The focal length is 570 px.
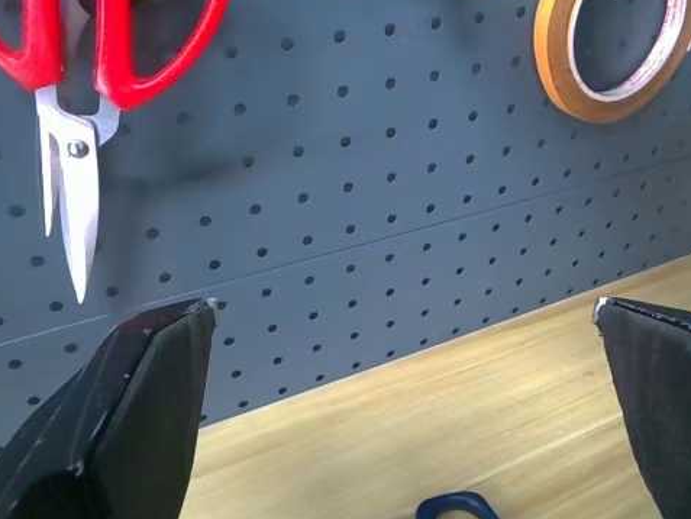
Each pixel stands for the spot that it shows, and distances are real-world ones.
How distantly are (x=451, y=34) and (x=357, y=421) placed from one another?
0.21 m

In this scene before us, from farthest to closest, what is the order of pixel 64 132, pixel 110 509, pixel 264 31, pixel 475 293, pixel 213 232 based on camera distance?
pixel 475 293 > pixel 213 232 > pixel 264 31 > pixel 64 132 > pixel 110 509

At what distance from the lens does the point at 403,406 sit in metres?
0.34

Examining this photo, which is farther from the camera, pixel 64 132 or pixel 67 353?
pixel 67 353

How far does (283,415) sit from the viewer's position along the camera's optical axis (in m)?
0.34

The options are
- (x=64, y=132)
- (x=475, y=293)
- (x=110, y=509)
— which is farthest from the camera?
(x=475, y=293)

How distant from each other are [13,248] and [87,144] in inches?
2.99

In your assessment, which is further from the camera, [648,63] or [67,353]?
[648,63]

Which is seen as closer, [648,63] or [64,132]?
[64,132]

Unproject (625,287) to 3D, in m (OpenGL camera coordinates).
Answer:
(0.207, -0.021, -0.414)

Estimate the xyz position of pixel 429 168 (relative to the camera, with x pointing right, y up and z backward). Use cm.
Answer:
(4.5, 4.8, -30.4)

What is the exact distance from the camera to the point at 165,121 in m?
0.24

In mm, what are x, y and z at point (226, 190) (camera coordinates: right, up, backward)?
(-54, 31, -264)

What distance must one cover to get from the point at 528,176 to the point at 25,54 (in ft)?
0.85

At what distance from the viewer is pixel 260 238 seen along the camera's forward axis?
284 mm

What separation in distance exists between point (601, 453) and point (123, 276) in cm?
26.0

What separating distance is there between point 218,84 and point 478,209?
165 mm

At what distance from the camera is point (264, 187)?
0.27 metres

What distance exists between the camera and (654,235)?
1.349 ft

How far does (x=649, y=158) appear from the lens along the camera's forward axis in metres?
0.37

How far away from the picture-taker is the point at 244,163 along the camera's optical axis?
26.0 cm

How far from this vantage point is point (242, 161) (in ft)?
0.85

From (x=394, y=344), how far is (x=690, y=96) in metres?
0.24
